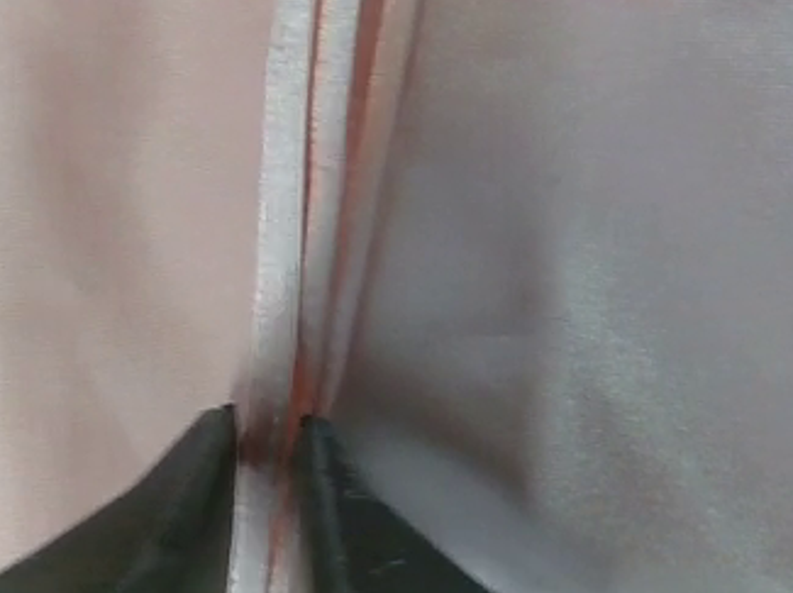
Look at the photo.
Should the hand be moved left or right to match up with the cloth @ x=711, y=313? Right
